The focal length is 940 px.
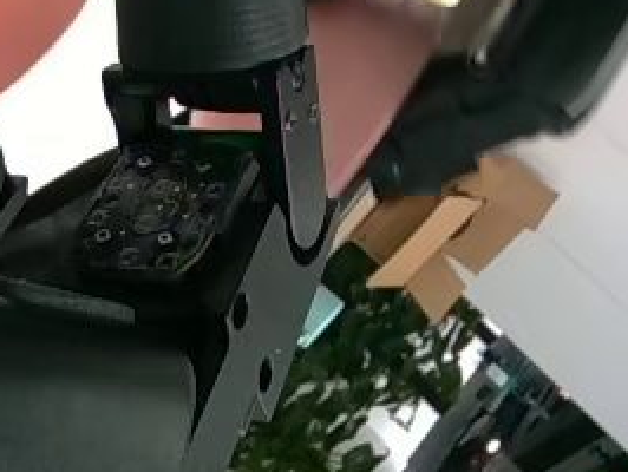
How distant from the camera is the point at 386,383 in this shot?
3.922 meters

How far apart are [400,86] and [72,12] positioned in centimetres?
13.6

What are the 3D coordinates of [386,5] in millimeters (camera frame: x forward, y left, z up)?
(339, -26, 84)

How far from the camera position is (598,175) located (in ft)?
7.446

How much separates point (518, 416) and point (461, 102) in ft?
15.246

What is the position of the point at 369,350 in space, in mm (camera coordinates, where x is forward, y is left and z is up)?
(3788, -208, -441)

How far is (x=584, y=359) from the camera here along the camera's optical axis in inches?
100.10

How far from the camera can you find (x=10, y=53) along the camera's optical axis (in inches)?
14.27

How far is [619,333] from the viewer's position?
2.450 m

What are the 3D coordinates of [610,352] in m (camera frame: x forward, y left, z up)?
(2.489, -0.743, -0.288)

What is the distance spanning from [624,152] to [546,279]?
0.422m

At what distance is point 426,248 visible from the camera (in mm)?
2456

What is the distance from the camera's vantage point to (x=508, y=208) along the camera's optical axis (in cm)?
231.2

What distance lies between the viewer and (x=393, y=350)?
382.5 centimetres

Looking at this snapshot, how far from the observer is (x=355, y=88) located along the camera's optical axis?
33.5 centimetres
